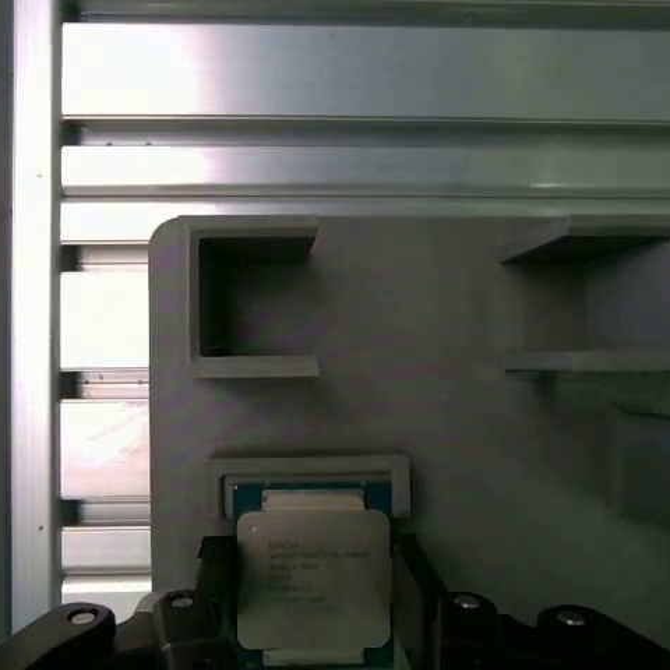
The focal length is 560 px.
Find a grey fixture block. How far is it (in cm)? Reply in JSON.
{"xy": [609, 285], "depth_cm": 15.8}
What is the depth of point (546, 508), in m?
0.169
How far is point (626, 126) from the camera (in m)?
0.180
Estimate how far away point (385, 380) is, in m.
0.168
